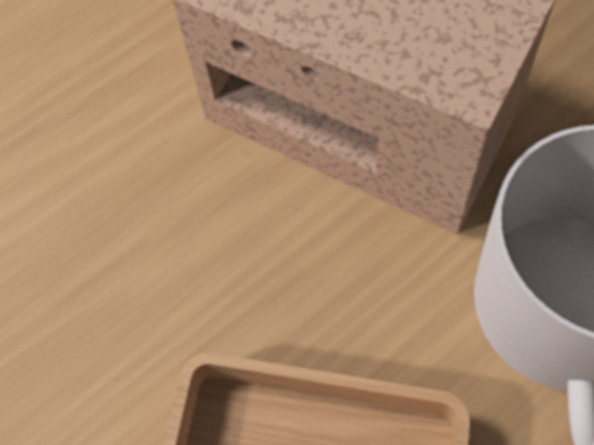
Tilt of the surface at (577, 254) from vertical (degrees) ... 90°
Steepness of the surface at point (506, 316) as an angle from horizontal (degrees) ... 88°
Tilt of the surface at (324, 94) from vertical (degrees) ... 0°
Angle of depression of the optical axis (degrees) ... 66°
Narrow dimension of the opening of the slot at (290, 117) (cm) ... 3 cm
